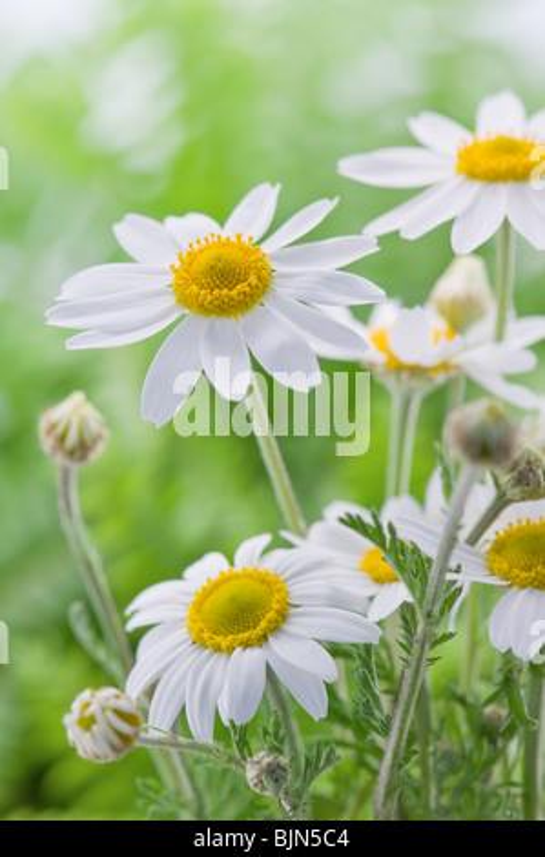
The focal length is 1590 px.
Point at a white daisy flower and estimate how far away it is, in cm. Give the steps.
Pixel: (219, 298)
Edge pixels: (48, 320), (372, 283)
Size in the image = √((372 - 48)² + (320 - 283)²) = 326 px
Real size ≈ 3.8 cm
Depth = focal length · real size / size in the image = 1590 · 3.8 / 326 = 18.5 cm
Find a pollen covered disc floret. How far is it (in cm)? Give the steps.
Pixel: (221, 276)
Edge pixels: (174, 283), (270, 268)
Size in the image = √((270 - 174)² + (283 - 268)²) = 97 px
Real size ≈ 1.2 cm
Depth = focal length · real size / size in the image = 1590 · 1.2 / 97 = 19.7 cm
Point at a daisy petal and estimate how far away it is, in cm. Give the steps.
Pixel: (172, 371)
Edge pixels: (152, 422), (197, 316)
Size in the image = √((197 - 152)² + (422 - 316)²) = 115 px
Real size ≈ 1.3 cm
Depth = focal length · real size / size in the image = 1590 · 1.3 / 115 = 18.0 cm
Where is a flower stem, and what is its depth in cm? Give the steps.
Pixel: (418, 653)
Edge pixels: (378, 817), (469, 467)
Size in the image = √((469 - 378)² + (817 - 467)²) = 362 px
Real size ≈ 4.0 cm
Depth = focal length · real size / size in the image = 1590 · 4.0 / 362 = 17.6 cm
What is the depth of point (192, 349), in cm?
18.3
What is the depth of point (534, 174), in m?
0.208
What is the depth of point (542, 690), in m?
0.193
